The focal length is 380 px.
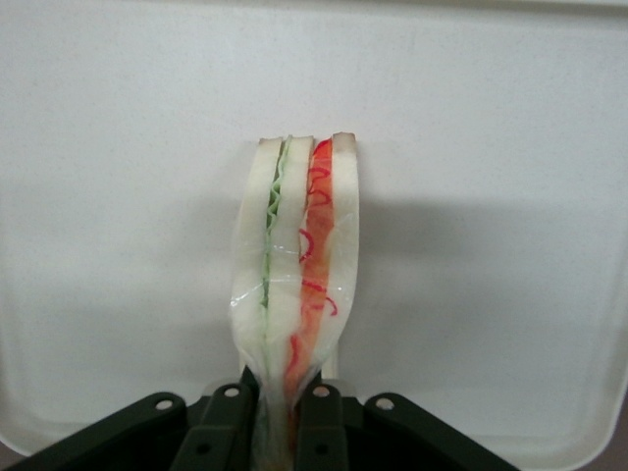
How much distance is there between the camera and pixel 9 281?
214mm

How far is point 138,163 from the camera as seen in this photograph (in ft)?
0.650

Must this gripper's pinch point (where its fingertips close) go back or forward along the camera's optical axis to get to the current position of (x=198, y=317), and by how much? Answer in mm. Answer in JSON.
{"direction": "forward", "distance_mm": 58}

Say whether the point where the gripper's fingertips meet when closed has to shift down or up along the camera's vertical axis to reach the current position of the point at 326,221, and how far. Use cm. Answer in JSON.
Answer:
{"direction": "up", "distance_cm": 6.0}

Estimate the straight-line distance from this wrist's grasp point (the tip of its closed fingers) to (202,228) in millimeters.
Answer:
89

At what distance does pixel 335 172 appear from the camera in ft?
0.540

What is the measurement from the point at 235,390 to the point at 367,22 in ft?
0.564

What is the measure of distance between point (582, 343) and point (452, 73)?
17.7 centimetres

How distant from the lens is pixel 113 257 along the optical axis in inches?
8.31

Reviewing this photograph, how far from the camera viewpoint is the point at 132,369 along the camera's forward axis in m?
0.230

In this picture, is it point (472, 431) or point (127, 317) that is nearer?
point (127, 317)

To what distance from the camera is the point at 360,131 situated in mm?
195

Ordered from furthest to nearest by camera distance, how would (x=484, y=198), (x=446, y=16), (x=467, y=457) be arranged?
(x=484, y=198) → (x=446, y=16) → (x=467, y=457)

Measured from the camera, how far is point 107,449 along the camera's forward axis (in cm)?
9.2

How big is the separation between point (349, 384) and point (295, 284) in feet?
0.390

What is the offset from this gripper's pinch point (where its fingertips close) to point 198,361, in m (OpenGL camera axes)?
(-0.059, -0.020, -0.065)

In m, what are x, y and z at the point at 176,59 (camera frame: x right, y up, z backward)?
(-0.069, 0.089, -0.185)

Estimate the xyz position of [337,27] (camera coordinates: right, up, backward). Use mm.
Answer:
(10, 103, -183)

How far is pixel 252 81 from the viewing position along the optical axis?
188mm

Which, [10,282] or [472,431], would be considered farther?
[472,431]

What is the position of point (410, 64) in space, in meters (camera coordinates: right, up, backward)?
(0.046, 0.087, -0.187)

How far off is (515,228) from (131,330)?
8.93 inches

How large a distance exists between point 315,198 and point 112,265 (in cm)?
13.1

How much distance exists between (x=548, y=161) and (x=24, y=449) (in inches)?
13.78

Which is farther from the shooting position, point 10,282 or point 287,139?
point 10,282

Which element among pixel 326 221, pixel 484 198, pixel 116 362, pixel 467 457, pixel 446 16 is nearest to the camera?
pixel 467 457

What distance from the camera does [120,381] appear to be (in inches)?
9.12
